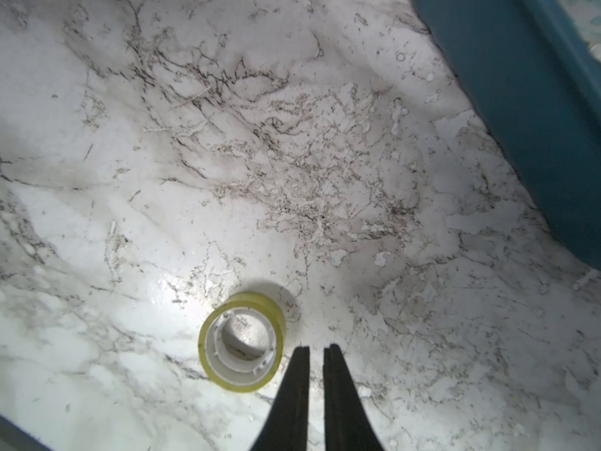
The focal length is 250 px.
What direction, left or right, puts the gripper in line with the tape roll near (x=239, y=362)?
left

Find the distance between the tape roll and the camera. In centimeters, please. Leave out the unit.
13.9

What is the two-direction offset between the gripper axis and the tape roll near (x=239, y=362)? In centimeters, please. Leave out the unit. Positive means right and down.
(-4.4, 4.0)

